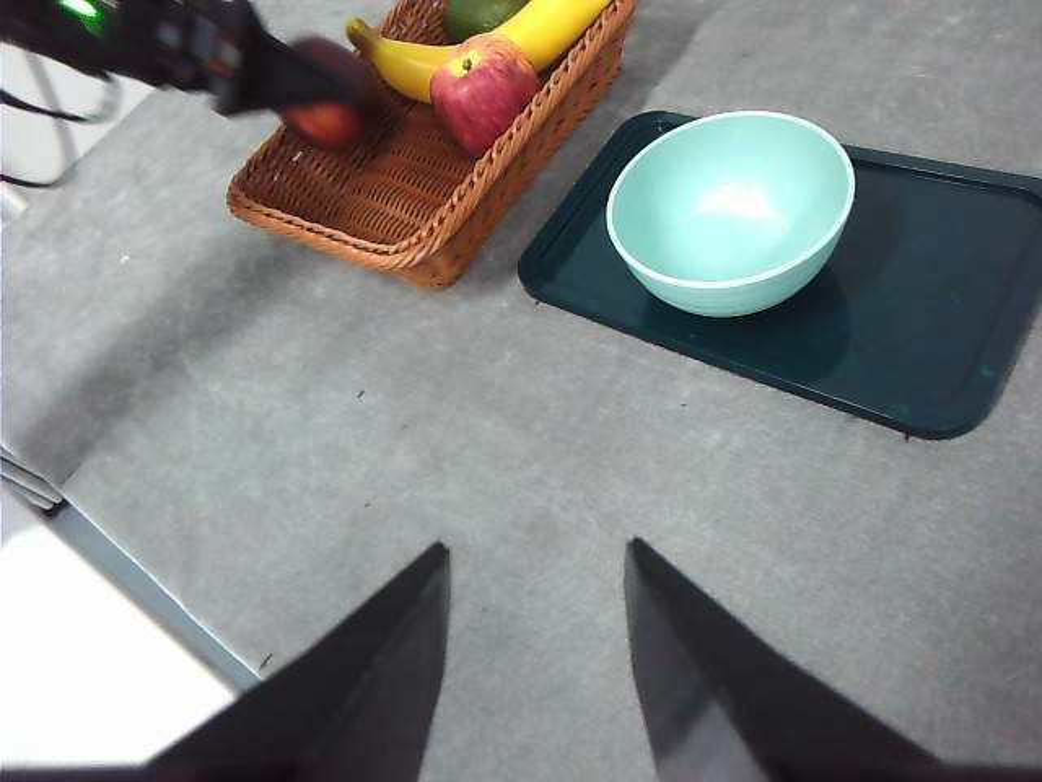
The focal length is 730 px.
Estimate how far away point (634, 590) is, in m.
0.108
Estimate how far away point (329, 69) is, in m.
0.459
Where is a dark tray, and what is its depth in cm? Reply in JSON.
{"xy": [902, 338], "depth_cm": 36.0}
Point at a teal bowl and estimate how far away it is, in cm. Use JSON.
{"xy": [728, 210], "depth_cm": 42.1}
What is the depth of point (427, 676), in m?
0.105
